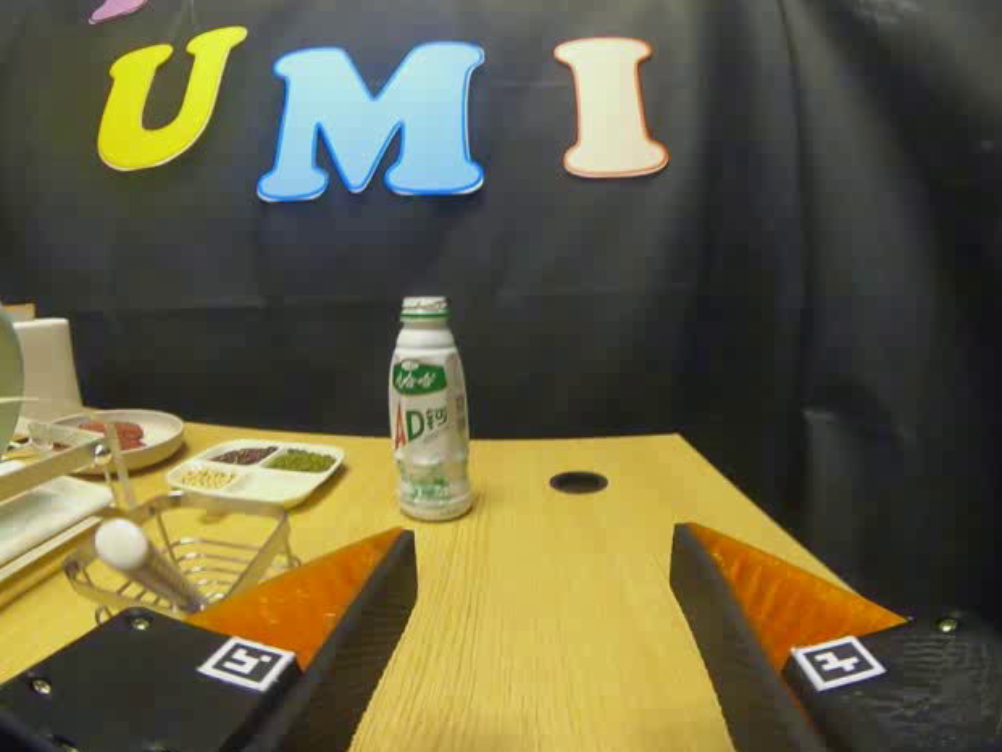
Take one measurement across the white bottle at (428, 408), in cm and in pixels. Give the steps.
True size ≈ 5.9 cm
Edges: (389, 412), (466, 406)
Size in the image = sqrt((466 - 389)^2 + (412 - 406)^2) = 77 px
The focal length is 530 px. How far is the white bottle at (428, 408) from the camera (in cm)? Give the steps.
Distance = focal length * true size / size in the image = 530 * 5.9 / 77 = 40.6 cm
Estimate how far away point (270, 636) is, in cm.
7.6
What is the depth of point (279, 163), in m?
0.69
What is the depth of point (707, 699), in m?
0.14
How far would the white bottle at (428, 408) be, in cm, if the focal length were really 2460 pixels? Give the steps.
Distance = focal length * true size / size in the image = 2460 * 5.9 / 77 = 188.5 cm
